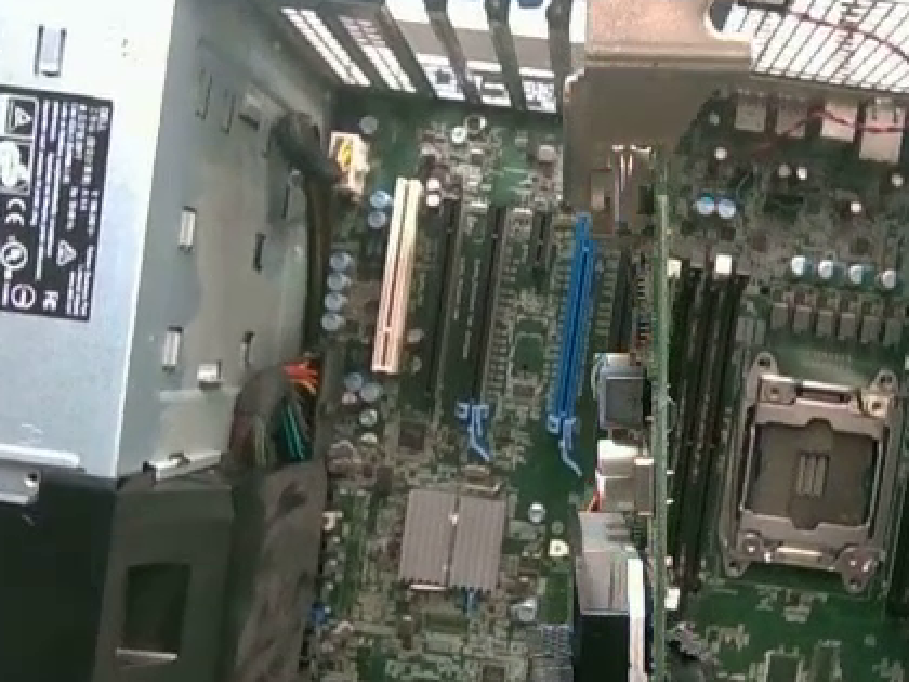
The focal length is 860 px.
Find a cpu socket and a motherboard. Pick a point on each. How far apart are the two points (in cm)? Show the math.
Cpu socket: pixel (812, 466), depth ~ 38.6 cm
Motherboard: pixel (468, 403), depth ~ 38.0 cm
Difference in the image plane ~ 15.8 cm
Depth difference = 38.6 - 38.0 = 0.6 cm
Distance = sqrt(difference in the image plane**2 + depth difference**2) = sqrt(15.8**2 + 0.6**2) = 15.8 cm
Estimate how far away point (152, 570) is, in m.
0.26
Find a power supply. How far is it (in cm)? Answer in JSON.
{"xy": [46, 228], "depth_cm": 24.3}
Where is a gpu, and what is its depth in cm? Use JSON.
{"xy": [607, 680], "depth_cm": 12.2}
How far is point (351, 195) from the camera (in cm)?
38.1
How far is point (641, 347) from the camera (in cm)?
38.3
